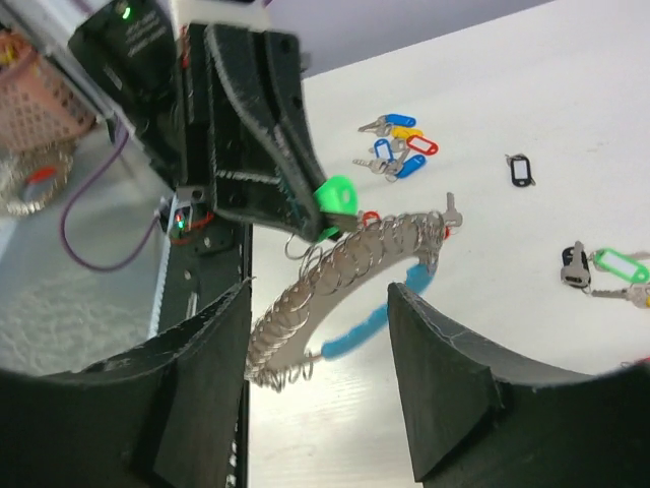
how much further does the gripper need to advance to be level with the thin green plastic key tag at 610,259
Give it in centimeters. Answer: About 15.6 centimeters along the axis.
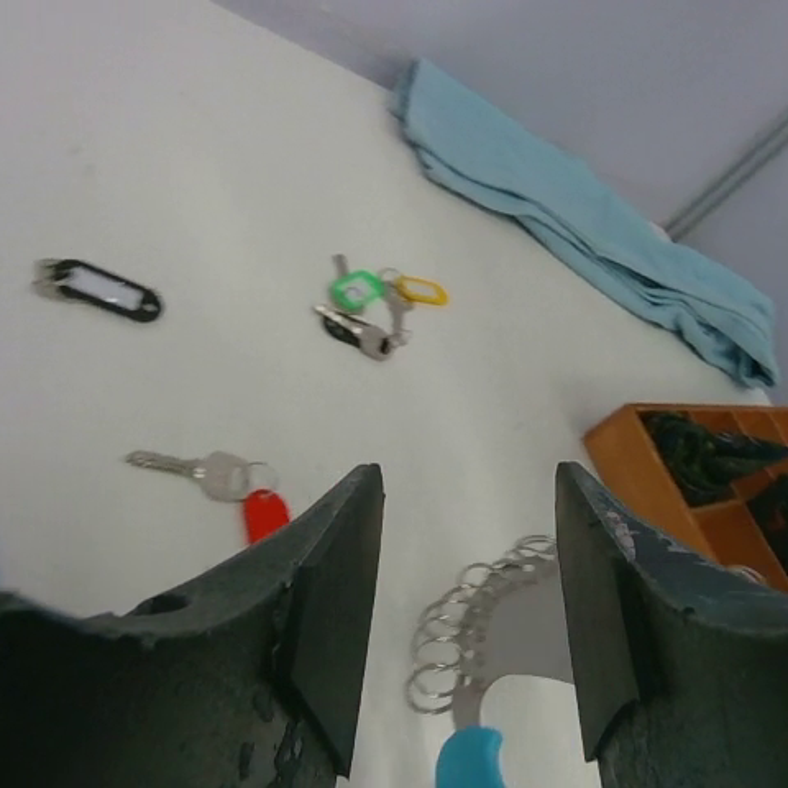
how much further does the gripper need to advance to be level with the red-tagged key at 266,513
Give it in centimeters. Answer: About 6.1 centimeters along the axis.
